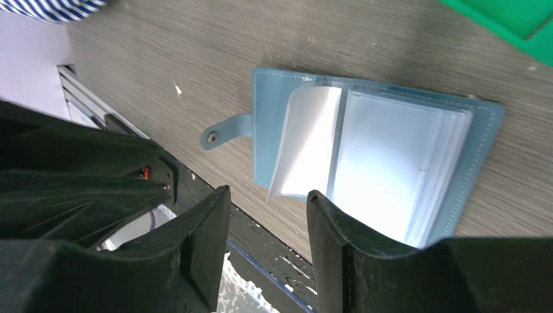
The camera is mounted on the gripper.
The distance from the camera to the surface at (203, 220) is 4 inches.
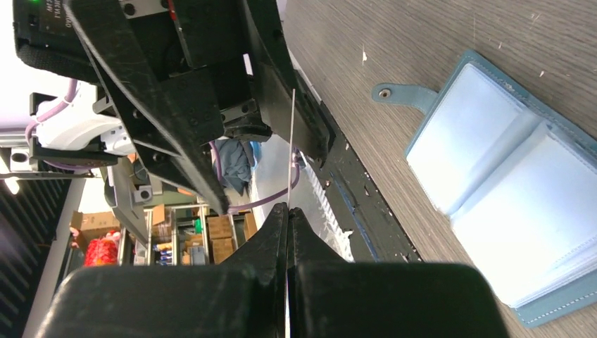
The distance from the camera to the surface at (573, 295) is 6 inches.
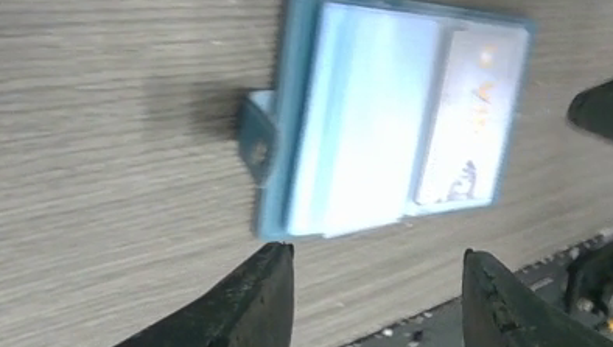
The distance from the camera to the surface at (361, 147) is 11 inches.
